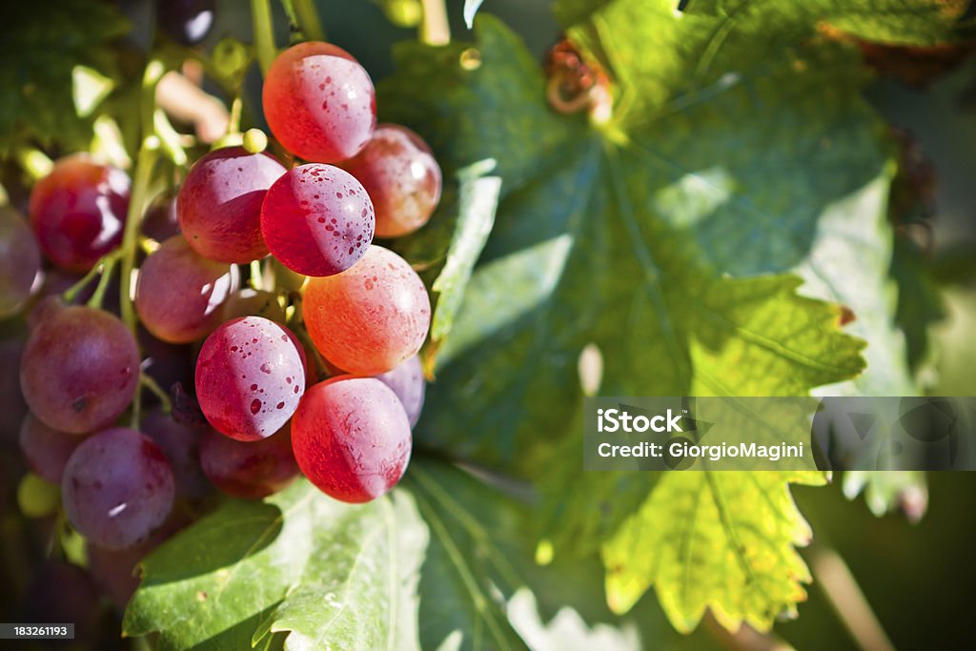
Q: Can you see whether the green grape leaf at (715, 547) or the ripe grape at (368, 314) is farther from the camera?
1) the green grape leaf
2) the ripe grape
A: 1
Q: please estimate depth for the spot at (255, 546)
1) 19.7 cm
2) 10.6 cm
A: 1
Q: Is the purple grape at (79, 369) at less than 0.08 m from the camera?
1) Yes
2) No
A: 2
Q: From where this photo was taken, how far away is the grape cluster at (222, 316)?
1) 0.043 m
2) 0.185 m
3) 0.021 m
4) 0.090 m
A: 2
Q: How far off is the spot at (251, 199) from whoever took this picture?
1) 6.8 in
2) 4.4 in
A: 1
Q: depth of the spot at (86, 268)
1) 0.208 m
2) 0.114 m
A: 1
